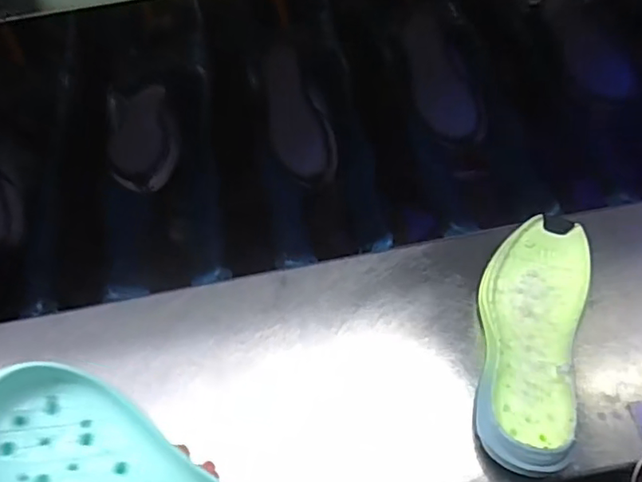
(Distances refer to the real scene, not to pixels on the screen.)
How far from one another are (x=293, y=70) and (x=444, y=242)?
0.297 meters

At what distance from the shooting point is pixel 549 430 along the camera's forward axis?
1.472 ft

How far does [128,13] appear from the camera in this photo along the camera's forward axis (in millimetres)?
833

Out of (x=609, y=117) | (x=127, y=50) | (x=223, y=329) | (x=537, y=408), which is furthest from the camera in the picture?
(x=127, y=50)

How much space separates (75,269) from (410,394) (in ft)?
1.382

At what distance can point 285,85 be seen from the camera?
69.4cm

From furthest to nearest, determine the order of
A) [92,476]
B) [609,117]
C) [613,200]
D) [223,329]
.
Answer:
[609,117] → [613,200] → [223,329] → [92,476]

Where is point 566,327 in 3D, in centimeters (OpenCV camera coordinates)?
(21.5, 7.6, 49.0)

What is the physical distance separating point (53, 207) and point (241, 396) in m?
0.364

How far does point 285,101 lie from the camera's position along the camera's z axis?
27.32 inches

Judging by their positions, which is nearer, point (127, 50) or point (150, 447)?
point (150, 447)

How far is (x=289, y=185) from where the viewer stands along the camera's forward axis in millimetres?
670

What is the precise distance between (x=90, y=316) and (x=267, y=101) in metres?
0.334

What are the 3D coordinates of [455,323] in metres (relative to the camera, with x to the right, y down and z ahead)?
(0.126, 0.077, 0.525)

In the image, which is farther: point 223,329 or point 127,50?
point 127,50

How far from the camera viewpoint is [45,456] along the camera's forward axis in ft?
0.846

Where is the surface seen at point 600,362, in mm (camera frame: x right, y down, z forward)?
(251, 109, 500)

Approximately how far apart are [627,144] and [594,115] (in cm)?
5.7

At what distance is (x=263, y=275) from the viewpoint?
563 mm

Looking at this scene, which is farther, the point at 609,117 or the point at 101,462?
the point at 609,117

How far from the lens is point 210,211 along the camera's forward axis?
0.651 metres

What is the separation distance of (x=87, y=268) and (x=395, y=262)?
37.8cm

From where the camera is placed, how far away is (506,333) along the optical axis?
19.54 inches
